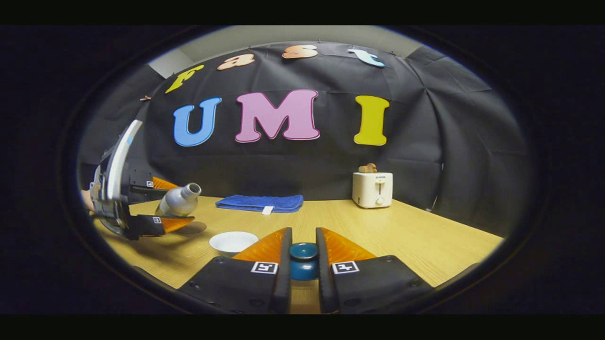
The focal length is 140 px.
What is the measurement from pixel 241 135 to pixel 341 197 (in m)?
0.558

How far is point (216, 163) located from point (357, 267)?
0.707m

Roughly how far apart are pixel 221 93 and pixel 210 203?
2.015 feet

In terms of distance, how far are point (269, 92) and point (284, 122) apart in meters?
0.187

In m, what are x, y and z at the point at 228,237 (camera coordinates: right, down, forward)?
(-0.135, 0.114, 0.211)

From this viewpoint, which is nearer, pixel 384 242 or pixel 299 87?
pixel 384 242

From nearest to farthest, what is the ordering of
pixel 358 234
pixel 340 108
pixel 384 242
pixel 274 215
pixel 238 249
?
pixel 238 249 < pixel 384 242 < pixel 358 234 < pixel 274 215 < pixel 340 108

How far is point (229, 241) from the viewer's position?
0.679ft

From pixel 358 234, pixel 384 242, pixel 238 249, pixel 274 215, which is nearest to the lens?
pixel 238 249

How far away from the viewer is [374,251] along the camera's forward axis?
0.200 meters

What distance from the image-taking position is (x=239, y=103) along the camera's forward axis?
50.1cm

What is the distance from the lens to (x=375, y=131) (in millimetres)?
547

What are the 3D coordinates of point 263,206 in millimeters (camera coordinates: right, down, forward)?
(-146, 105, 506)

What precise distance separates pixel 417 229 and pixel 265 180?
0.610 m

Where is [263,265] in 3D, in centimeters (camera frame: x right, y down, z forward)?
(-2.3, 5.6, 6.7)

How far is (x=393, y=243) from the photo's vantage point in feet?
0.698

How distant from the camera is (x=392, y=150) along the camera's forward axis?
563 millimetres

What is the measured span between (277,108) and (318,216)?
19.88 inches

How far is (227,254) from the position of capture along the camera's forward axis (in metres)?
0.155

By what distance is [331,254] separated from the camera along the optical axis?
0.287 feet

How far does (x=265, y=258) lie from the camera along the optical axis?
8.2 cm

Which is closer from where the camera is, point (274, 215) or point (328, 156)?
point (274, 215)

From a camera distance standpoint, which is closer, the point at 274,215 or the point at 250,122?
the point at 274,215
